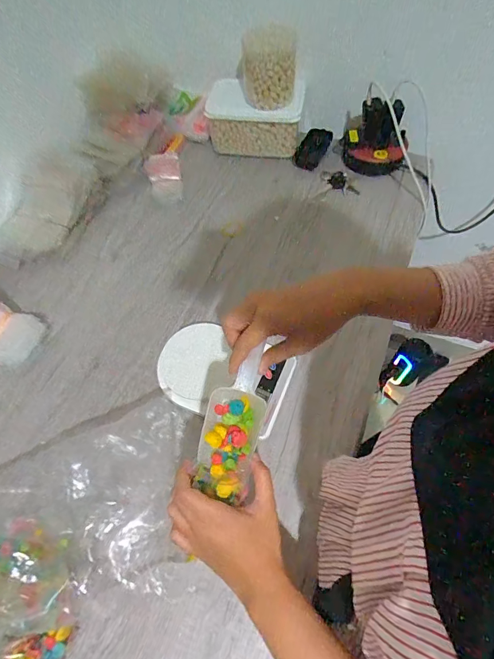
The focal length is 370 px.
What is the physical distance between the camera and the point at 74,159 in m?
0.694

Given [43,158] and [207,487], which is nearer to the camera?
[207,487]

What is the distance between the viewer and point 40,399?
53.7 centimetres

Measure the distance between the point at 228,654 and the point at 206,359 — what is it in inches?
12.69

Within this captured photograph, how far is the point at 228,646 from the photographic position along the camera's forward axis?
38.0 centimetres

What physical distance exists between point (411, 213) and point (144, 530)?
0.713 meters

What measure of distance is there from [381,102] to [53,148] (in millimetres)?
607

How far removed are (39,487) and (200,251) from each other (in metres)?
0.433

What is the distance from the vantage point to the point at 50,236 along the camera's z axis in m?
0.681

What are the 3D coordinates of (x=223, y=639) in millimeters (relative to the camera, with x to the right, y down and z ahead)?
(-24, 321, 383)

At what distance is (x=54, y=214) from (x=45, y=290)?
149mm

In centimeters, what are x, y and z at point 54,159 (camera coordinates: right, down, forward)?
(-35.5, -31.4, 68.2)

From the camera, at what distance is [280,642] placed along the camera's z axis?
28.7 cm

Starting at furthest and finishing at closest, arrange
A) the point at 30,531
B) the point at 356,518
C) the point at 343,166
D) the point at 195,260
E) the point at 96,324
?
the point at 343,166
the point at 195,260
the point at 96,324
the point at 30,531
the point at 356,518

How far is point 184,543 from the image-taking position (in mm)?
341

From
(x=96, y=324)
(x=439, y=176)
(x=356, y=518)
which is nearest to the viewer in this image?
(x=356, y=518)

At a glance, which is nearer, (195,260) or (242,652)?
(242,652)

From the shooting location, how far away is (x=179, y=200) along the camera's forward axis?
0.726m

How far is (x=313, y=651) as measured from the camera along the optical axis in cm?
27.8

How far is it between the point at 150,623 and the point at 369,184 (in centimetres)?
76.0

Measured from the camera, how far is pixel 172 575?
1.350ft

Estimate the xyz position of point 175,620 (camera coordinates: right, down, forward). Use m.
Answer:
(-0.076, 0.307, 0.389)

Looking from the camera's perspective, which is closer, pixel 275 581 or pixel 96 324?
pixel 275 581
